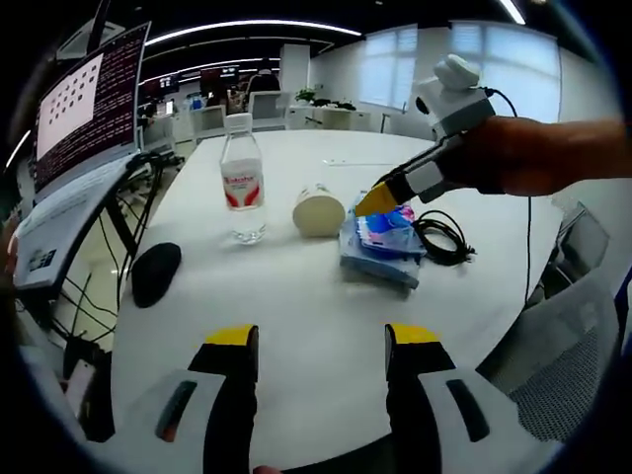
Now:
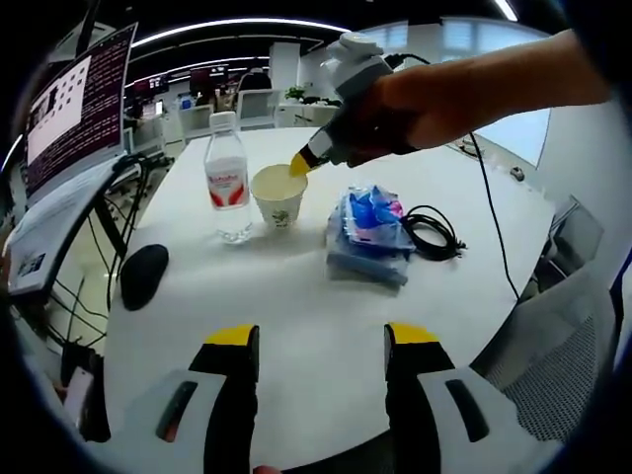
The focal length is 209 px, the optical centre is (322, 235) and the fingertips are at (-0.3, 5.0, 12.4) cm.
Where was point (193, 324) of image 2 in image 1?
[202, 322]
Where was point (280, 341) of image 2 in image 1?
[289, 341]
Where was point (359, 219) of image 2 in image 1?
[372, 223]
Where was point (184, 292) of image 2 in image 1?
[195, 291]
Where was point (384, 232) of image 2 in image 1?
[396, 236]
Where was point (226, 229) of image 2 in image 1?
[240, 230]
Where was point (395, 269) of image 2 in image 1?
[406, 272]
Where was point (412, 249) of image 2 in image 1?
[423, 253]
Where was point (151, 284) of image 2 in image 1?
[163, 282]
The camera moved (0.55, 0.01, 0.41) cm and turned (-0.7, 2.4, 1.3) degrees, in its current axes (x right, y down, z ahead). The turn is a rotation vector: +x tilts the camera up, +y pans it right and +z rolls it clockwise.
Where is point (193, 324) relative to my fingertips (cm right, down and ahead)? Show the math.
Same point in image 1: (202, 322)
Lens distortion: too large to triangulate
Depth ≈ 17.5 cm
Right of the camera ≈ -13.7 cm
Down from the camera ≈ 9.4 cm
Offset = (right, down, depth) - fingertips = (-13.7, 9.4, 17.5) - (-0.3, 5.0, 12.4) = (-13.4, 4.4, 5.1) cm
Would closing now pinch that exact spot? no
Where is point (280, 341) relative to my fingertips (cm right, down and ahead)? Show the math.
Same point in image 1: (289, 341)
Lens distortion: too large to triangulate
Depth ≈ 17.8 cm
Right of the camera ≈ -3.9 cm
Down from the camera ≈ 10.0 cm
Offset = (right, down, depth) - fingertips = (-3.9, 10.0, 17.8) - (-0.3, 5.0, 12.4) = (-3.6, 5.0, 5.4) cm
Would closing now pinch that exact spot? no
